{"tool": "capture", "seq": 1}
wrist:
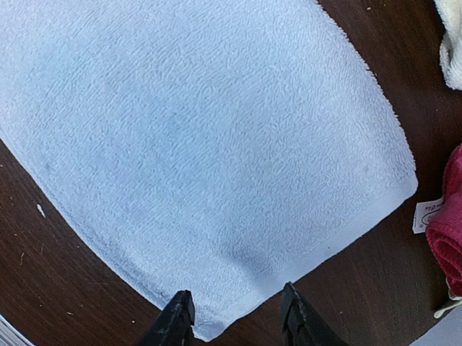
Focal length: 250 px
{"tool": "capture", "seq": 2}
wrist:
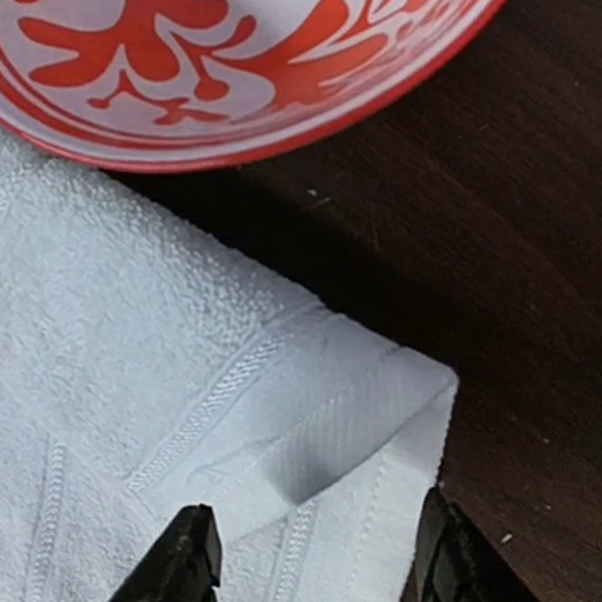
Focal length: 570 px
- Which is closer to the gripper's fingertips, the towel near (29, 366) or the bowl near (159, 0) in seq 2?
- The towel.
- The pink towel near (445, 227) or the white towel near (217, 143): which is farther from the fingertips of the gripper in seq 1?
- The pink towel.
